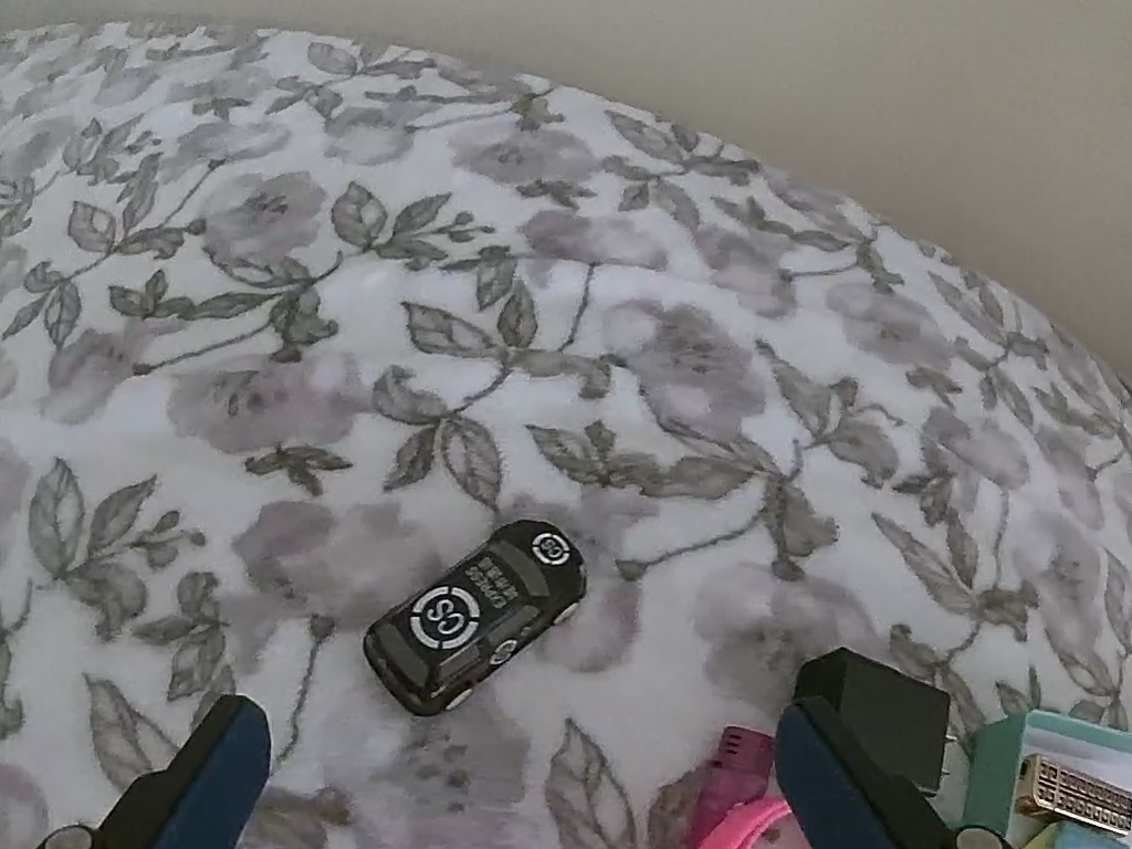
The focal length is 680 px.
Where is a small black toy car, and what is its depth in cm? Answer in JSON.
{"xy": [443, 639], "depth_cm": 18.3}
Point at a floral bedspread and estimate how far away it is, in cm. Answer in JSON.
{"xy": [161, 349], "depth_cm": 24.7}
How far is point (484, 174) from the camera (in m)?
0.314
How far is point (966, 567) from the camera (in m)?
0.243
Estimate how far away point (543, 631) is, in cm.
21.5
